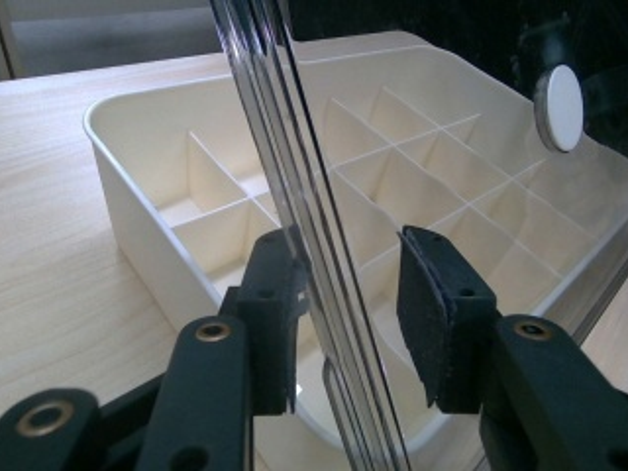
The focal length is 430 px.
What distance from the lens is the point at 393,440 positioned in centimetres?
9.3

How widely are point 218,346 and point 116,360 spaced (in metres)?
0.156

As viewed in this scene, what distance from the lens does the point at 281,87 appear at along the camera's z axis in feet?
0.244

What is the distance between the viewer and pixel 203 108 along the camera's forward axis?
0.790 feet

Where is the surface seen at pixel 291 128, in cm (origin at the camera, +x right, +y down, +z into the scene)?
(-0.4, -1.9, 7.7)

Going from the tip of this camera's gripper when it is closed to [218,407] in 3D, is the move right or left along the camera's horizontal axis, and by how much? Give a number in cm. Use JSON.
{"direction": "left", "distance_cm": 2.0}

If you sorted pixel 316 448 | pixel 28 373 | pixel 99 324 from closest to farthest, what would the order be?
1. pixel 316 448
2. pixel 28 373
3. pixel 99 324

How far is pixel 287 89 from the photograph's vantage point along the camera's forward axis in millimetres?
74

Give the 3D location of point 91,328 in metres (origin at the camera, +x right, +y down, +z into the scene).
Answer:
(-0.106, 0.044, 0.200)

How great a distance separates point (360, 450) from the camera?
0.094 metres

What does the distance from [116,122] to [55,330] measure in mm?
103

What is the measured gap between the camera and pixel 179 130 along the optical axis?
0.238 metres

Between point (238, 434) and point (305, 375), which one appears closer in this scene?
point (238, 434)

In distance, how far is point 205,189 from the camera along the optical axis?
0.251 metres

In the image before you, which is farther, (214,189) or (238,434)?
(214,189)

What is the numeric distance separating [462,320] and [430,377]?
16mm

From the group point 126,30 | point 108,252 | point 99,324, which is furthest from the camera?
point 126,30

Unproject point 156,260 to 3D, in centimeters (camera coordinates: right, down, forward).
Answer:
(-6.9, 1.1, 18.4)

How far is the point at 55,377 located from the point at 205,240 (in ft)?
0.289

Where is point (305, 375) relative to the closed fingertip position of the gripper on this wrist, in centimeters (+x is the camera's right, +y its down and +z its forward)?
(-1.2, 6.0, 9.2)

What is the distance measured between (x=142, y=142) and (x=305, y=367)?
145 millimetres

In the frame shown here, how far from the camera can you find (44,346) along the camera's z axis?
19.0 cm

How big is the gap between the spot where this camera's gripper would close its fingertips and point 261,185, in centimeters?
18.9

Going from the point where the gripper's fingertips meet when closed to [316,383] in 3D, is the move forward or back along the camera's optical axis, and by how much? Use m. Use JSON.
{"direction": "forward", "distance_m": 0.090}

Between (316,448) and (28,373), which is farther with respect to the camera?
(28,373)

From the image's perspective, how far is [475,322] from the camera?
0.071 meters

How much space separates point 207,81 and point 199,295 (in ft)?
0.441
